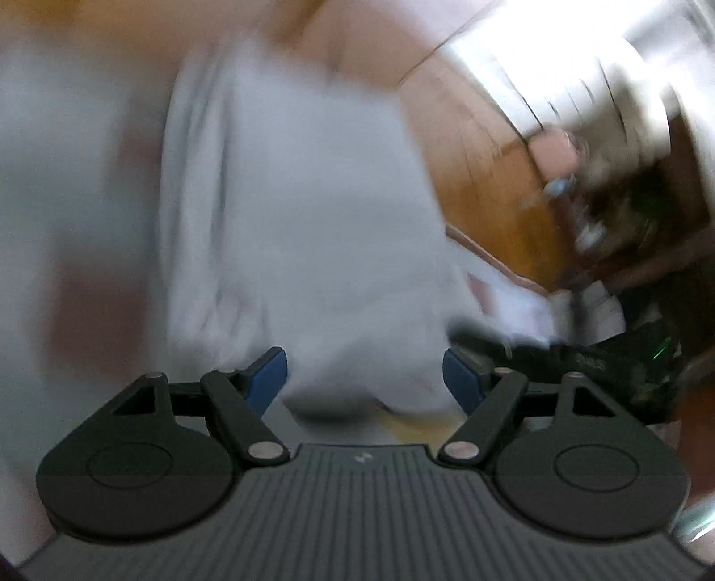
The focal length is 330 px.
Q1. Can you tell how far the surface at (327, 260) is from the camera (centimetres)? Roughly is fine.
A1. Roughly 27 centimetres.

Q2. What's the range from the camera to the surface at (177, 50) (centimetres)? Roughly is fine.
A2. Roughly 24 centimetres.

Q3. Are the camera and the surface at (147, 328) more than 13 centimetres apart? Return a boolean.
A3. True

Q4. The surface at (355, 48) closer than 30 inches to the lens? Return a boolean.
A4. True

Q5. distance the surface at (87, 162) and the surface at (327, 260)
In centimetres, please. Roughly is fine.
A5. Roughly 20 centimetres.

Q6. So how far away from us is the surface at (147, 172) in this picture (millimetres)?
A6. Roughly 196 millimetres.

